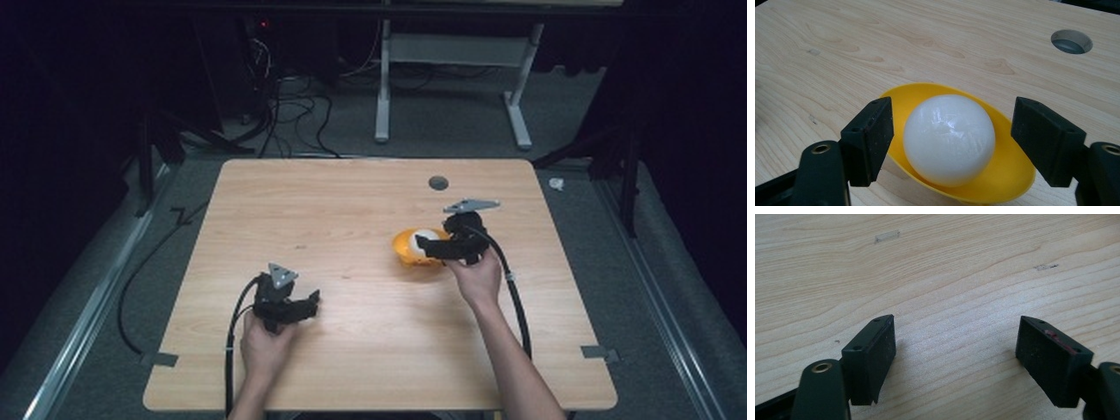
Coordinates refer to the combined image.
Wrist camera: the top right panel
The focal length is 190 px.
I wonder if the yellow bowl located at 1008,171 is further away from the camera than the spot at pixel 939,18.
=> no
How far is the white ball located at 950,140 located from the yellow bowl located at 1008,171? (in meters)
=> 0.048
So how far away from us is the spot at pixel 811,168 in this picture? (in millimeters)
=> 56
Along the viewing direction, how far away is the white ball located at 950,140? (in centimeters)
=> 12.2
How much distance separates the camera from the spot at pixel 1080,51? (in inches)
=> 10.1
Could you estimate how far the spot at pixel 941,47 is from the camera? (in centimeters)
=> 26.6
